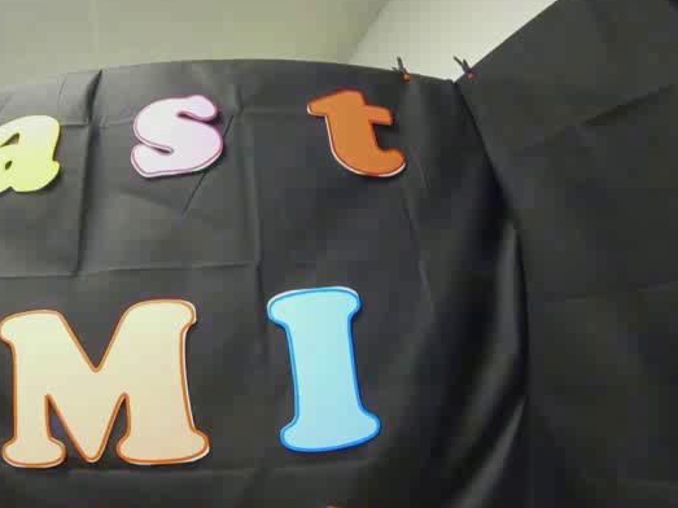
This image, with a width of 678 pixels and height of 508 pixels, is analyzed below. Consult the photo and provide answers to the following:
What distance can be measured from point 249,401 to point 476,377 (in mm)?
458

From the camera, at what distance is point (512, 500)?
2.350 ft

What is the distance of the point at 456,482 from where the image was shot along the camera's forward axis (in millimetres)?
689

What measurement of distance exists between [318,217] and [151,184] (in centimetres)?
32.2

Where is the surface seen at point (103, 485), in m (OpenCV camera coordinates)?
(-0.355, 0.411, 0.475)

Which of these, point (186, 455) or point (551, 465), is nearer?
point (186, 455)

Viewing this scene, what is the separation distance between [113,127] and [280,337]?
0.61 m

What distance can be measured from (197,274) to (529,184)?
782 mm

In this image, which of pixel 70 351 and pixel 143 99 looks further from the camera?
pixel 143 99

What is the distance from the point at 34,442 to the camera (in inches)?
18.07

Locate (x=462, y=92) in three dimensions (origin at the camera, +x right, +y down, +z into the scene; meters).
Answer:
(0.394, -0.545, 1.111)

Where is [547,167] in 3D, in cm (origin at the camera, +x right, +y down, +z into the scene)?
(50.5, -24.8, 87.3)

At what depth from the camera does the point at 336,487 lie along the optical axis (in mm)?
588

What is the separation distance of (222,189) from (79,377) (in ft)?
1.51

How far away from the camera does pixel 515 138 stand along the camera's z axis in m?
0.95

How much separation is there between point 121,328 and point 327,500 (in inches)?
18.89

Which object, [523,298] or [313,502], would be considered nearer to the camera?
[313,502]

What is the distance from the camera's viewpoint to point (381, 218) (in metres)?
0.82

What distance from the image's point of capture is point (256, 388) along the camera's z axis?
2.018ft

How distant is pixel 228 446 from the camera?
56.4 centimetres

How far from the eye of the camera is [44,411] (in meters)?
0.49
